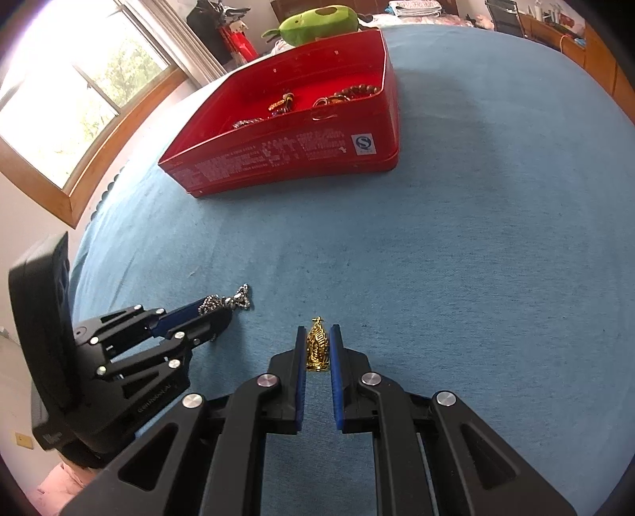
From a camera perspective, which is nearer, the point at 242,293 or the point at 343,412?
the point at 343,412

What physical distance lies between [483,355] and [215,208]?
10.59 inches

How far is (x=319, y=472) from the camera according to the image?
0.380 ft

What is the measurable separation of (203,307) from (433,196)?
0.646 ft

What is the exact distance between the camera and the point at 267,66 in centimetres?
27.5

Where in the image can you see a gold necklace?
(317, 349)

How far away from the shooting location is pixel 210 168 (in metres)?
0.212

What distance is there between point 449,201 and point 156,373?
22.0cm

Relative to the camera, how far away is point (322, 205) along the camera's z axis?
0.619 feet

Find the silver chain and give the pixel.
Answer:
[235, 302]

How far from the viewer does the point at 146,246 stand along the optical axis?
0.277 metres

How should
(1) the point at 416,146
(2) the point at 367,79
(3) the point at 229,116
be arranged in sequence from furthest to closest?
(3) the point at 229,116
(2) the point at 367,79
(1) the point at 416,146

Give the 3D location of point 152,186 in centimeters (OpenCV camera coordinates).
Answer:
(-30.1, -15.5, 35.5)

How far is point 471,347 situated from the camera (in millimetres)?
115

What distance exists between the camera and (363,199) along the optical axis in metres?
0.178

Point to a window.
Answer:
[79,79]

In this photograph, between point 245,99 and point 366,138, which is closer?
point 366,138

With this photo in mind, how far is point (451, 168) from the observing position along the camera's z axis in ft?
0.524

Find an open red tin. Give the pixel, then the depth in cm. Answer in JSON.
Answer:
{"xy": [277, 158], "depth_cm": 18.9}

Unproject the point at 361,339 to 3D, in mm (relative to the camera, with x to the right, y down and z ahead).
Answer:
(27, 42, 142)

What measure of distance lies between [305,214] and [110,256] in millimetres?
406
